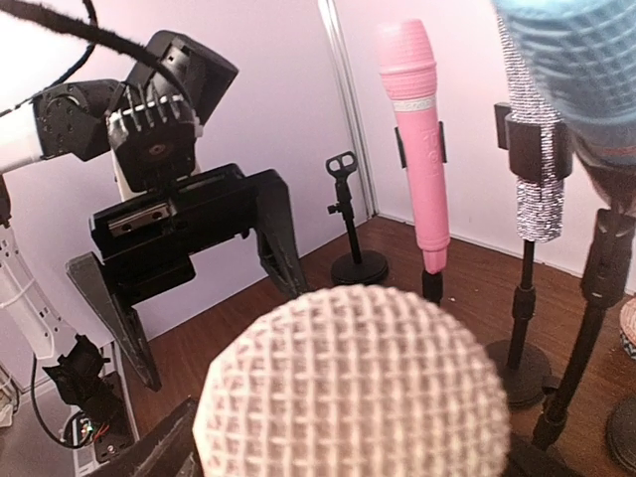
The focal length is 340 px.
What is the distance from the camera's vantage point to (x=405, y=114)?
23.9cm

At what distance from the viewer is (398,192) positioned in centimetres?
83.6

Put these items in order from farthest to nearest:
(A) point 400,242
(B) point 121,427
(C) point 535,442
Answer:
1. (A) point 400,242
2. (B) point 121,427
3. (C) point 535,442

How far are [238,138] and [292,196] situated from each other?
0.19 m

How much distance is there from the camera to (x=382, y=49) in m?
0.22

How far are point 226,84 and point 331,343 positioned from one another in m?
0.21

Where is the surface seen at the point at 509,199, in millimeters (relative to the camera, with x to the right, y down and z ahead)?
(363, -72, 587)

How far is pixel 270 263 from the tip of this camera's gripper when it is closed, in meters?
0.13

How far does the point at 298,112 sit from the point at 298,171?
140 mm

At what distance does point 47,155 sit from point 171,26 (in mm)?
478

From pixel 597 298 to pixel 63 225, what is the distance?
2.413ft

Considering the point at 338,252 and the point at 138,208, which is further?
the point at 338,252

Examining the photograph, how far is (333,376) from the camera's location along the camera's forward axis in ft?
0.20

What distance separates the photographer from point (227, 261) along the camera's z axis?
70.6 centimetres

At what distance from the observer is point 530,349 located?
37.2 cm

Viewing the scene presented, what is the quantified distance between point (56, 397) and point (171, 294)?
338 millimetres

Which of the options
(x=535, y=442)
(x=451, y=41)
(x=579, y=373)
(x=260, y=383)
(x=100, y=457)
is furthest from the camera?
(x=451, y=41)

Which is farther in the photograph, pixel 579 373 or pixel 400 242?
pixel 400 242

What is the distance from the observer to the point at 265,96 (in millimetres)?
693

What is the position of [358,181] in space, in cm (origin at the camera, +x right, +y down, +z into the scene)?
(9.5, -14.8, 89.9)

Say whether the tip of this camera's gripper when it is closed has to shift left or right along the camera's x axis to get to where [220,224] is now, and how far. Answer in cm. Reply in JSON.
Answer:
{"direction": "left", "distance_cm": 6.3}

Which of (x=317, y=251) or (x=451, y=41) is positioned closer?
(x=451, y=41)

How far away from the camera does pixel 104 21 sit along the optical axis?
0.45 meters

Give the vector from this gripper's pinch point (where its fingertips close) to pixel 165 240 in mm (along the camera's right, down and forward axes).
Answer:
(-94, -52, 91)

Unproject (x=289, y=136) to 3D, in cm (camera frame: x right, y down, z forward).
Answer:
(-7.7, -23.0, 75.5)

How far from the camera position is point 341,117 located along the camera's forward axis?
0.83m

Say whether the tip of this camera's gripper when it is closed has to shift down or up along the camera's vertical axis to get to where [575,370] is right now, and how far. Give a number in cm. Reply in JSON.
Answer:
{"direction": "down", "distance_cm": 2.2}
